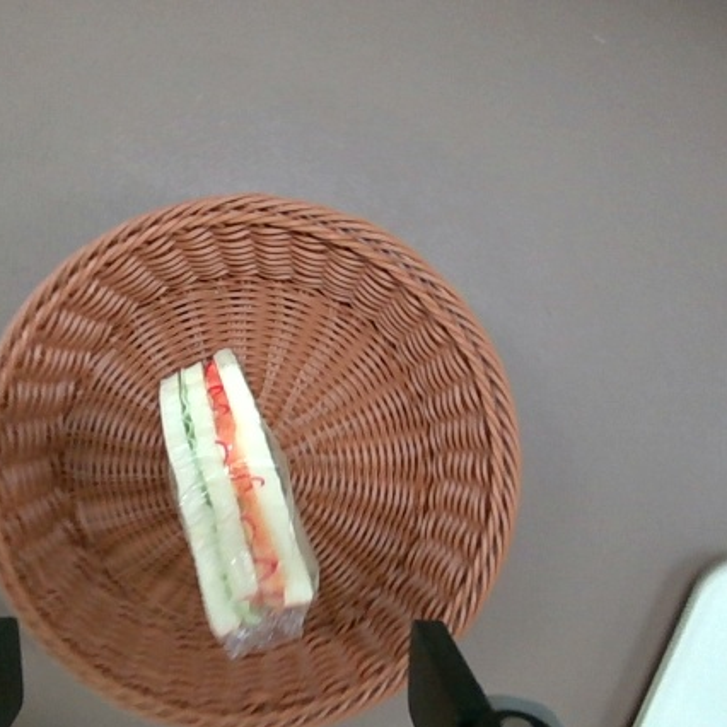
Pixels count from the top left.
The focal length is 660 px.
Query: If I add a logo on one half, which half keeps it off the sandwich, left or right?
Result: right
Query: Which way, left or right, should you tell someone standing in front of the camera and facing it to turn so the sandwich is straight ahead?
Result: right
